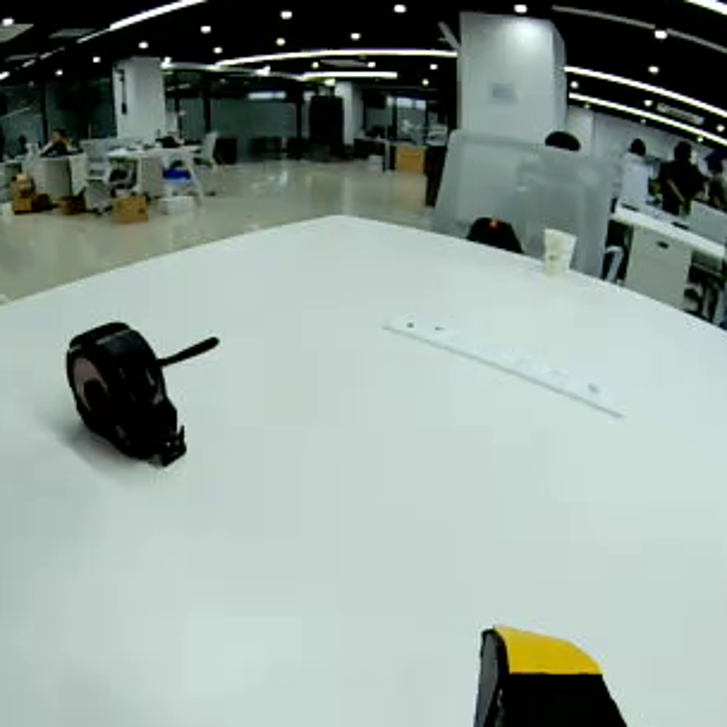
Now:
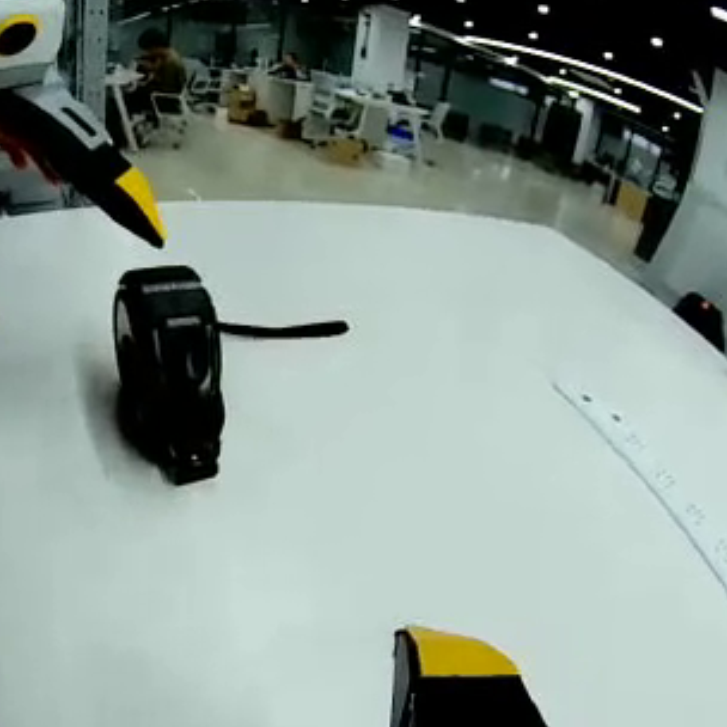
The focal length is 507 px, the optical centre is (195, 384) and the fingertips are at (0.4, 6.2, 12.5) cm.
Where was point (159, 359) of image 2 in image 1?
[126, 385]
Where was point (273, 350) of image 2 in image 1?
[173, 371]
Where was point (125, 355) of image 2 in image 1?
[90, 395]
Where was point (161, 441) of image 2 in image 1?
[143, 439]
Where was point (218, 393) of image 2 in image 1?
[166, 398]
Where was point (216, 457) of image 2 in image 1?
[182, 439]
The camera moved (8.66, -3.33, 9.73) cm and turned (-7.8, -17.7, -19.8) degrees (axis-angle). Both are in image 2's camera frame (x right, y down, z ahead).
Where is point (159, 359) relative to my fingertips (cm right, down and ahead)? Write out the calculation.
Same point in image 1: (126, 385)
Lens distortion: small
With the camera's turn undone = (126, 385) rotated by (7.8, 17.7, 19.8) degrees = (297, 320)
Shift in x = 297 − 159 = 138 px
Pixels from centre = 297 − 195 = 102 px
Depth = (focal length × move right − pixels from centre × move ahead) ÷ shift = (507 × 8.66 − 102 × 9.73) ÷ 138 = (4390.62 − 992.46) ÷ 138 = 3398.16 ÷ 138 = 24.6 cm
Right of the camera = (x − centre x) × depth ÷ focal length = (159 − 195) × 24.6 ÷ 507 = -1.7 cm
Down from the camera = (y − centre y) × depth ÷ focal length = (359 − 384) × 24.6 ÷ 507 = -1.2 cm
From the fingertips = (right, down, depth) − fingertips = (-1.7, -1.2, 24.6) − (0.4, 6.2, 12.5) = (-2.1, -7.4, 12.1) cm
Between the fingers? no
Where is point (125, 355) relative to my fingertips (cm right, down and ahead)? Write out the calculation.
Same point in image 1: (90, 395)
Lens distortion: small
With the camera's turn undone = (90, 395) rotated by (7.8, 17.7, 19.8) degrees = (260, 318)
Shift in x = 260 − 125 = 135 px
Pixels from centre = 260 − 195 = 65 px
Depth = (focal length × move right − pixels from centre × move ahead) ÷ shift = (507 × 8.66 − 65 × 9.73) ÷ 135 = (4390.62 − 632.45) ÷ 135 = 3758.17 ÷ 135 = 27.8 cm
Right of the camera = (x − centre x) × depth ÷ focal length = (125 − 195) × 27.8 ÷ 507 = -3.8 cm
Down from the camera = (y − centre y) × depth ÷ focal length = (355 − 384) × 27.8 ÷ 507 = -1.6 cm
From the fingertips = (right, down, depth) − fingertips = (-3.8, -1.6, 27.8) − (0.4, 6.2, 12.5) = (-4.2, -7.8, 15.3) cm
Between the fingers? no
